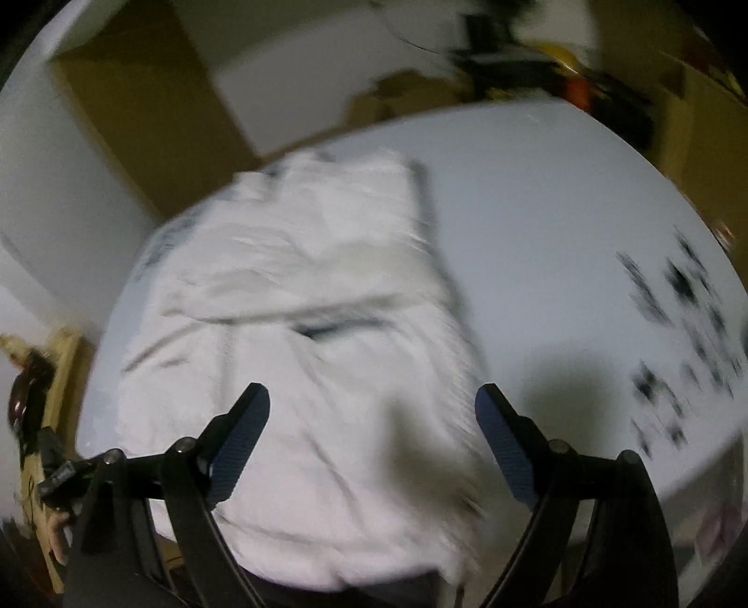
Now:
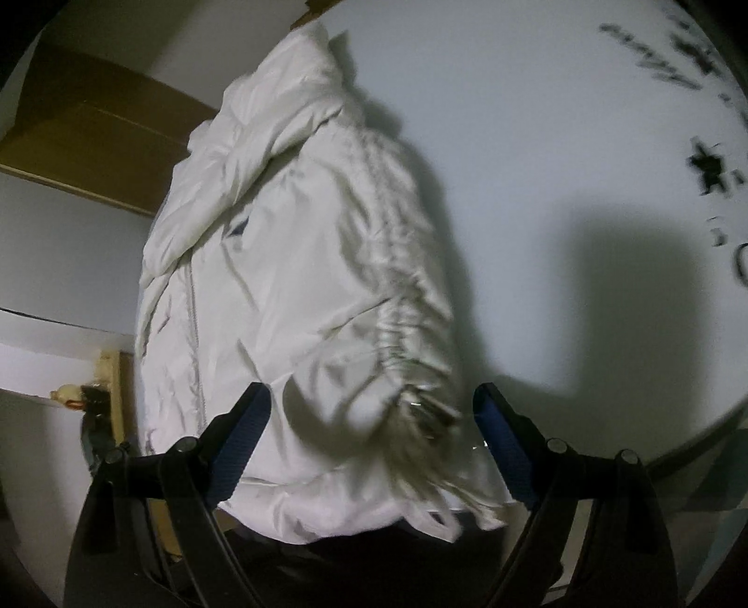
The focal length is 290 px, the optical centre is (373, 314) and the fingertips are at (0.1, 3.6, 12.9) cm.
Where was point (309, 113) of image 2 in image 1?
[416, 283]
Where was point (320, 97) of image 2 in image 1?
[426, 270]
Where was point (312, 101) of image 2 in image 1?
[420, 271]
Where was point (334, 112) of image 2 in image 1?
[436, 292]
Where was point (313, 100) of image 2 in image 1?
[420, 270]
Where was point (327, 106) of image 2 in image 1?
[430, 283]
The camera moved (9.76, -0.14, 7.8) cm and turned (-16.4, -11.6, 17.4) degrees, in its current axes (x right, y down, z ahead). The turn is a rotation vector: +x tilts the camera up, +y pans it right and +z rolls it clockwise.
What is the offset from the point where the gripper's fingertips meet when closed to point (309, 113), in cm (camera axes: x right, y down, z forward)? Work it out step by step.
Same point in image 1: (416, 283)
Lens distortion: too large to triangulate
Estimated depth ~ 14.4 cm
Right of the camera ~ -4.0 cm
Down from the camera ~ -12.4 cm
From the fingertips = (right, down, depth) - fingertips = (-4.0, -12.4, 14.4) - (0.1, 3.6, 12.9) = (-4.1, -16.0, 1.5) cm
Would closing now pinch that exact spot? no
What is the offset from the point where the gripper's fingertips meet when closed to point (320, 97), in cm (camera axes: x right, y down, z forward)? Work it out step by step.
Same point in image 1: (426, 270)
Lens distortion: too large to triangulate
Estimated depth ~ 14.5 cm
Right of the camera ~ -3.4 cm
Down from the camera ~ -14.0 cm
From the fingertips = (right, down, depth) - fingertips = (-3.4, -14.0, 14.5) - (0.1, 3.6, 12.9) = (-3.5, -17.6, 1.6) cm
Would closing now pinch that exact spot? no
